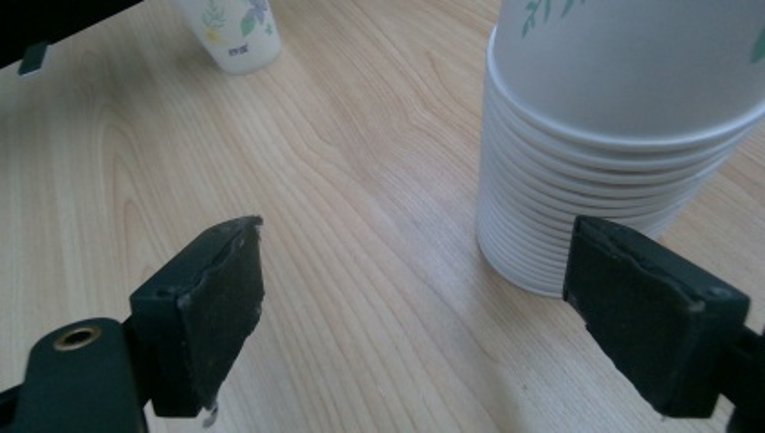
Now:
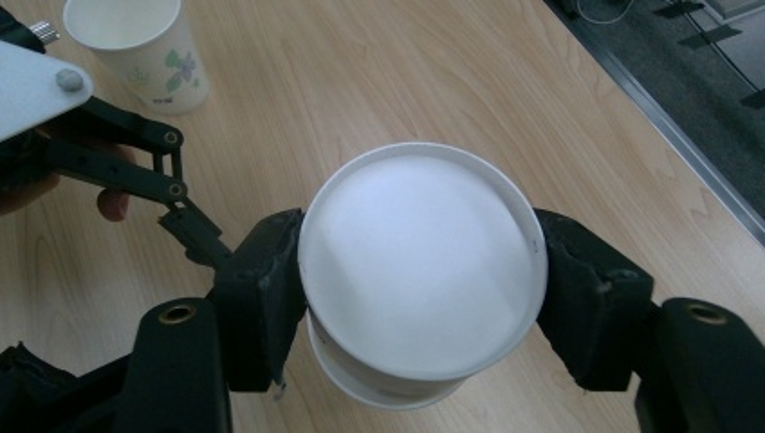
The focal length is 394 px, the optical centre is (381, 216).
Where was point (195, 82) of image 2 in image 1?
[268, 27]
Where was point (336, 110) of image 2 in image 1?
[417, 30]
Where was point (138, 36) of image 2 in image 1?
out of view
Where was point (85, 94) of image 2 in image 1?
moved
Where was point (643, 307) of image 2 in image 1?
on the gripper
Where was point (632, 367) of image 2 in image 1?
on the gripper
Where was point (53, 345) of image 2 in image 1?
hidden
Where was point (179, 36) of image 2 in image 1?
out of view
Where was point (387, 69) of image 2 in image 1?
out of view
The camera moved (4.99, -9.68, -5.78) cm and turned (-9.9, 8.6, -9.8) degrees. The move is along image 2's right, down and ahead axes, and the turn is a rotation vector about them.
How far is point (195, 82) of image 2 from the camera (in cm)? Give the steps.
Match in image 1: (268, 27)
Lens distortion: small
With the camera's turn undone = (268, 27) rotated by (9.9, -8.6, 9.8) degrees = (230, -105)
Disparity in y = -105 - 82 = -187 px
Pixels from centre = -105 - 216 = -321 px
Depth = (focal length * move down - pixels from centre * move ahead) / disparity = (394 * (-9.68) - (-321) * (-5.78)) / (-187) = (-3813.92 - 1855.38) / (-187) = -5669.3 / (-187) = 30.3 cm
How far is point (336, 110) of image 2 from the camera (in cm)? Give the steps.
Match in image 1: (417, 30)
Lens distortion: small
With the camera's turn undone = (417, 30) rotated by (9.9, -8.6, 9.8) degrees = (399, -54)
Disparity in y = -54 - 110 = -164 px
Pixels from centre = -54 - 216 = -270 px
Depth = (focal length * move down - pixels from centre * move ahead) / disparity = (394 * (-9.68) - (-270) * (-5.78)) / (-164) = (-3813.92 - 1560.6) / (-164) = -5374.52 / (-164) = 32.8 cm
